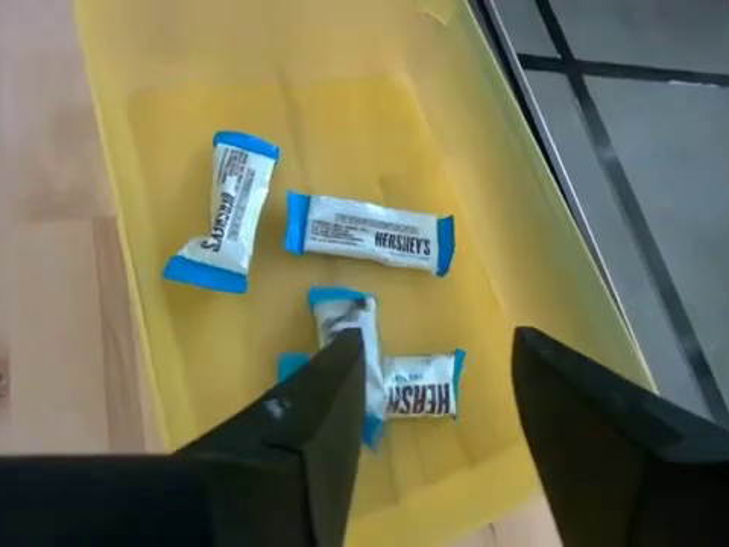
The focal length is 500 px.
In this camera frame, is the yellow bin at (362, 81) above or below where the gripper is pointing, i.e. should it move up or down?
Up from the camera's view.
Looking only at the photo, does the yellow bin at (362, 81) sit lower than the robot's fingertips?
No.
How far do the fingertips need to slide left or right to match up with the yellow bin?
Close to 37 millimetres left.
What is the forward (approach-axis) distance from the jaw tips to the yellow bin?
232 millimetres or so.
